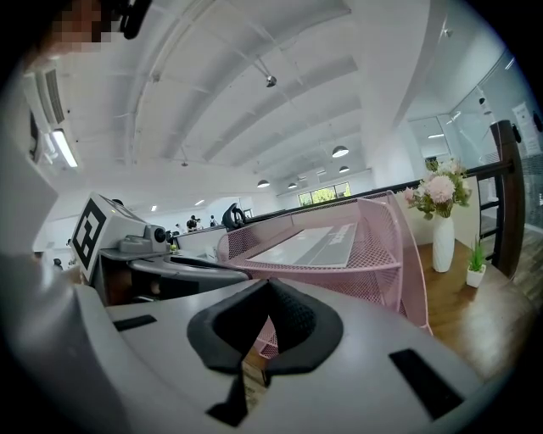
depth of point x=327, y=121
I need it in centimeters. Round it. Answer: Roughly 321cm.
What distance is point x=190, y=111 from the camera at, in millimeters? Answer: Roughly 2154mm.
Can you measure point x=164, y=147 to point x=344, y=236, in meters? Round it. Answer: Roughly 4.72m.
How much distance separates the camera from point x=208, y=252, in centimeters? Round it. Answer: Roughly 130cm.
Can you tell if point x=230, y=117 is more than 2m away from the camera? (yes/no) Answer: Yes.
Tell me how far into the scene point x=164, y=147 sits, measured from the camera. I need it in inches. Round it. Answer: Roughly 115in.
